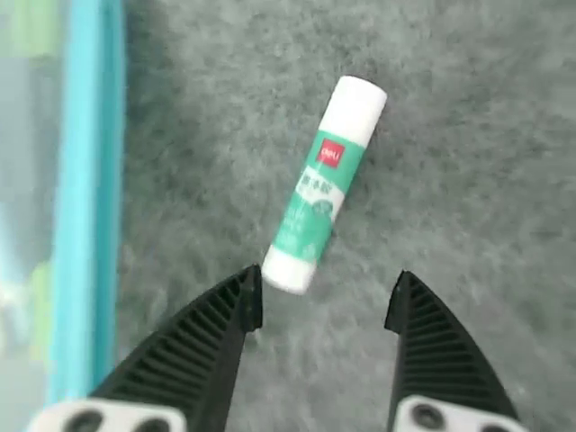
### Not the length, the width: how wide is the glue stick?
2.0 cm

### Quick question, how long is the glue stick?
8.9 cm

